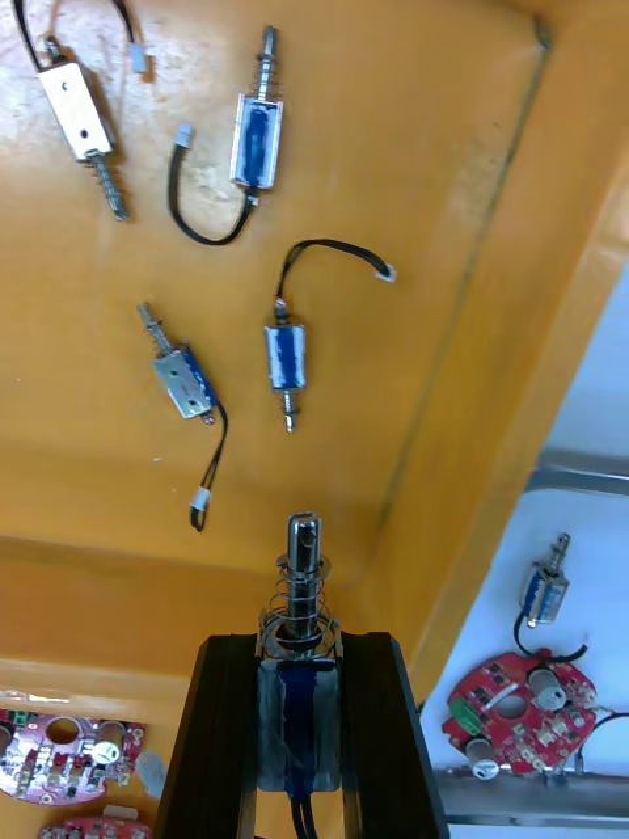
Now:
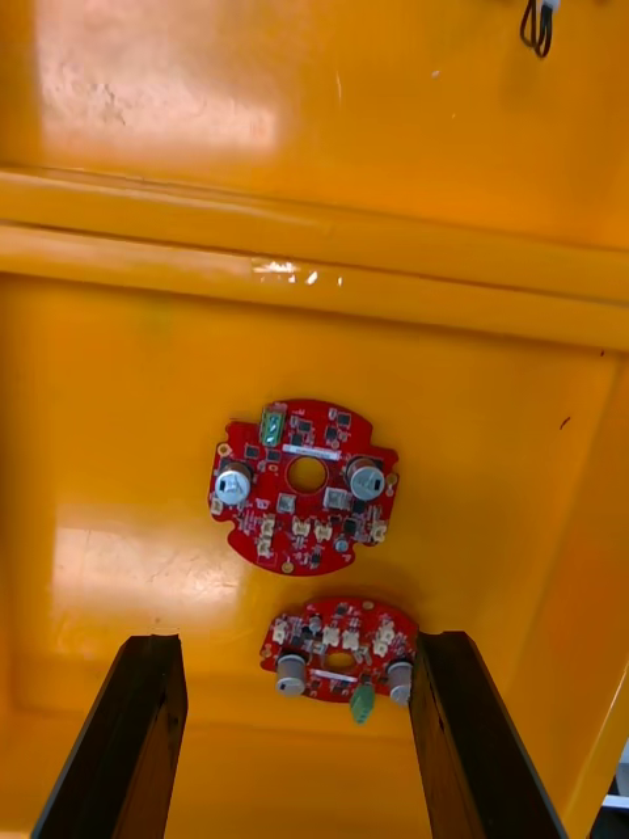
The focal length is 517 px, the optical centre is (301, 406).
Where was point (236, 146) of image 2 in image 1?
out of view
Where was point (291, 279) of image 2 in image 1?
out of view
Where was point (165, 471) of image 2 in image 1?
out of view
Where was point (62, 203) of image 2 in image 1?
out of view
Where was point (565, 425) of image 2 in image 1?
hidden
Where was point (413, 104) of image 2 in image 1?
[139, 480]
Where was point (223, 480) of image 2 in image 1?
out of view
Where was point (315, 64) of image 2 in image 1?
[50, 448]
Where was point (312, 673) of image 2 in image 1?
out of view
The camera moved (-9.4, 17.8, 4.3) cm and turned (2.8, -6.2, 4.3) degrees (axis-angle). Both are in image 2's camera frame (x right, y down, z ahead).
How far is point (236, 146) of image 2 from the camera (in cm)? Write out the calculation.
Same point in image 1: out of view, so can't triangulate
Depth by eye ≈ 21.6 cm
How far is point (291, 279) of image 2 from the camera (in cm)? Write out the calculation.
Same point in image 1: out of view, so can't triangulate
Depth by eye ≈ 17.1 cm
